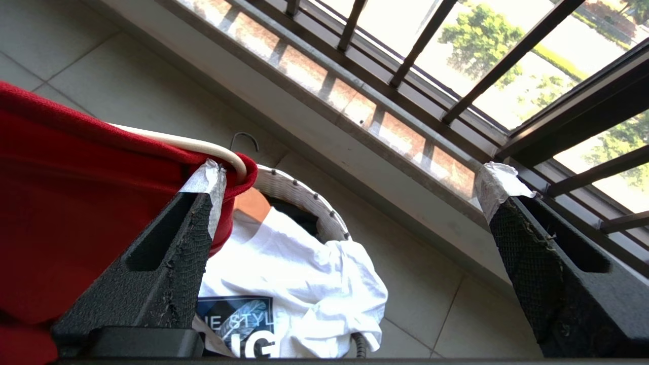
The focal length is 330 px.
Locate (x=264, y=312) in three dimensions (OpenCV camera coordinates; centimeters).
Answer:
(-8.5, 18.0, 45.4)

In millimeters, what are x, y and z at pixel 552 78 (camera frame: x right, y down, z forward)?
(397, -183, 571)

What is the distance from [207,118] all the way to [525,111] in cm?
78.0

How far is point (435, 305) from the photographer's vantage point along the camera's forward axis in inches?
34.19

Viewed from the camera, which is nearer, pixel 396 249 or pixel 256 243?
pixel 256 243

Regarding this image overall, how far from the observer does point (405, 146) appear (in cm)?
69.0

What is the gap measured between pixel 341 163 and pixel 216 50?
39.9 cm

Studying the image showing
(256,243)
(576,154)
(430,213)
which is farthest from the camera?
(430,213)

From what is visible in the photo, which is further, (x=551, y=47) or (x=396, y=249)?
(x=396, y=249)

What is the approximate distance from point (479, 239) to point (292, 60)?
0.592 meters

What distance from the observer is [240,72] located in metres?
0.772

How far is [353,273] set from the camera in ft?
1.565

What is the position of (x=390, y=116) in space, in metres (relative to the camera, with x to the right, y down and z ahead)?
(0.139, -0.143, 0.708)

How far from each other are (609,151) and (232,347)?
69.6 cm

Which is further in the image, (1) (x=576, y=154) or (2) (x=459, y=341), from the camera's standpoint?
(2) (x=459, y=341)

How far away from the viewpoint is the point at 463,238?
0.813m

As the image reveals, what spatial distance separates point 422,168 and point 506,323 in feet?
1.814

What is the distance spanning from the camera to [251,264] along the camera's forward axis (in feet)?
1.553

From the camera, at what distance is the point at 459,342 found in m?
0.846

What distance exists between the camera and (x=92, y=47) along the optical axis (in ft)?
3.024

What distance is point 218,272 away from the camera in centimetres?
45.3

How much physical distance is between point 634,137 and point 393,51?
44.4 centimetres

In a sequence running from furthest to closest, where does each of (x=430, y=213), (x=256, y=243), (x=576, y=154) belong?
1. (x=430, y=213)
2. (x=576, y=154)
3. (x=256, y=243)
